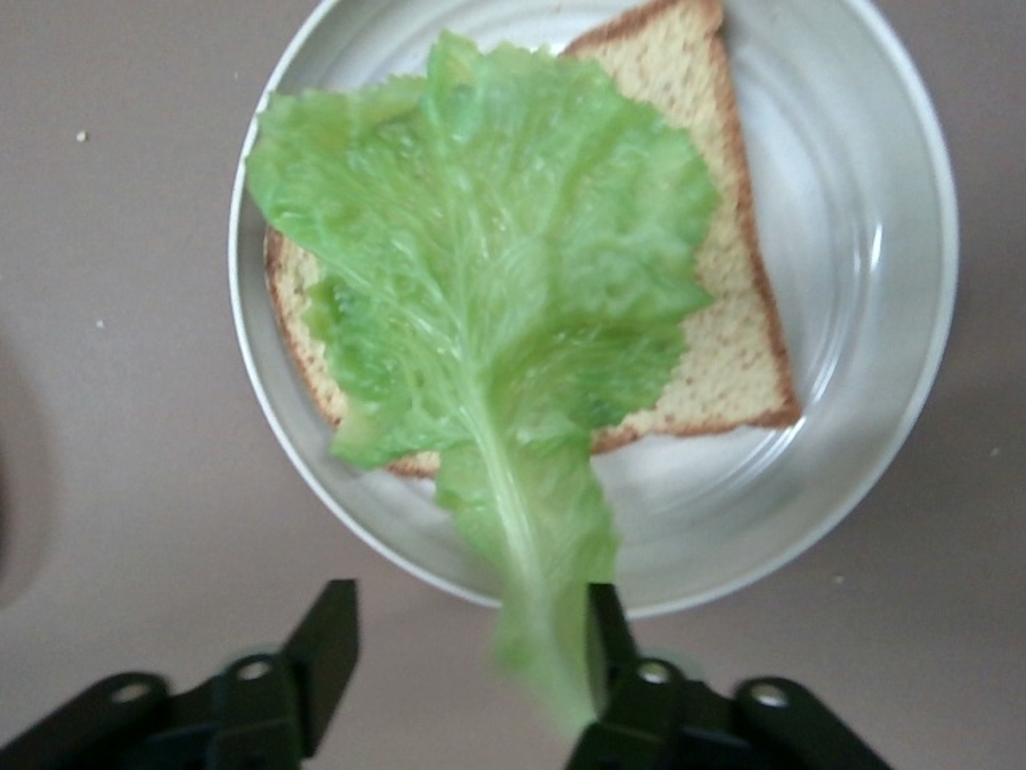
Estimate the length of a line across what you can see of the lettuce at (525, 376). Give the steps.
True size ≈ 10.9 cm
Endpoints: (333, 439), (680, 327)
Apparent size = √((680 − 333)² + (439 − 327)²) = 365 px
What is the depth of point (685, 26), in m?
0.154
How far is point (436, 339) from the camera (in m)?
0.156
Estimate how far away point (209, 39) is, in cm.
20.2
